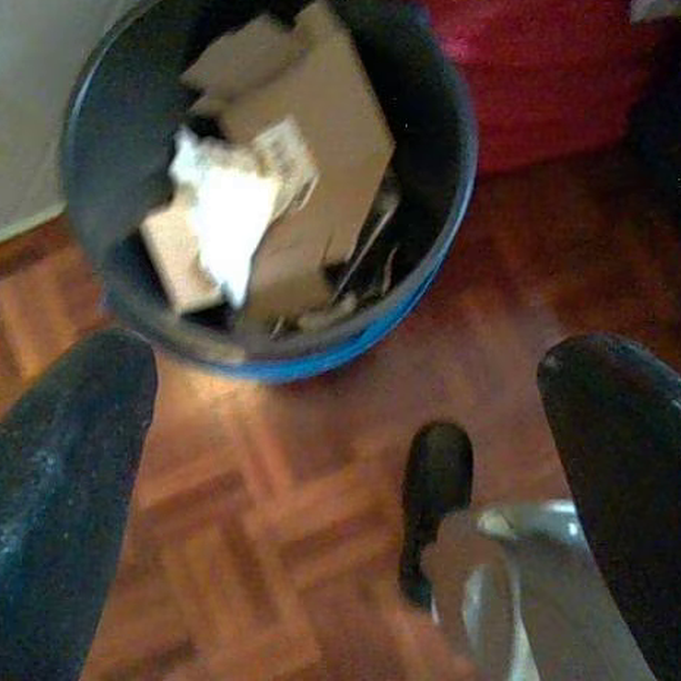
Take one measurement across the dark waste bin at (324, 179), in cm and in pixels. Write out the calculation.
Actual size ~ 30.4 cm
Edge pixels: (63, 179), (473, 179)
Size in the image = 473 - 63 = 410 px
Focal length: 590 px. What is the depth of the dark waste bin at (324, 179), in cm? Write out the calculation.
Depth = focal length * actual size / size in the image = 590 * 30.4 / 410 = 43.7 cm
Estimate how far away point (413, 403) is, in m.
0.66
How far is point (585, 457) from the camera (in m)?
0.09
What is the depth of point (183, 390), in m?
0.67
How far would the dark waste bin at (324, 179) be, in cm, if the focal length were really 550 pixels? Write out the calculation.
Depth = focal length * actual size / size in the image = 550 * 30.4 / 410 = 40.8 cm
